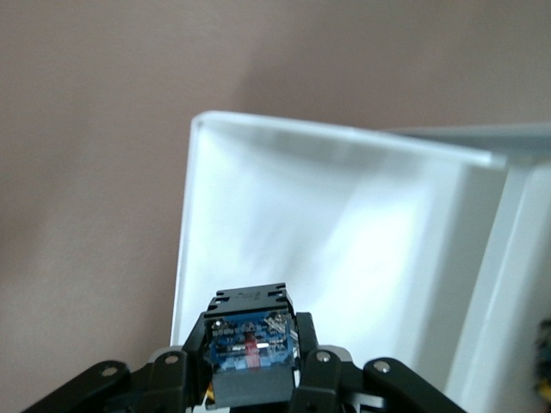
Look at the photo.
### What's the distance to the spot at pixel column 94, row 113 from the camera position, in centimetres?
25.0 centimetres

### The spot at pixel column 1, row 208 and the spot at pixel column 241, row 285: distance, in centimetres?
19.4 centimetres

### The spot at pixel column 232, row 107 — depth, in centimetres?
27.0 centimetres

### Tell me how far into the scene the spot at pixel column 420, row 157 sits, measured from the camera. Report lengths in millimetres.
277 millimetres

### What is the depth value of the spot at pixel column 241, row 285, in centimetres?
28.5 centimetres

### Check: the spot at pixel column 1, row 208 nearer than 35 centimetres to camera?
Yes

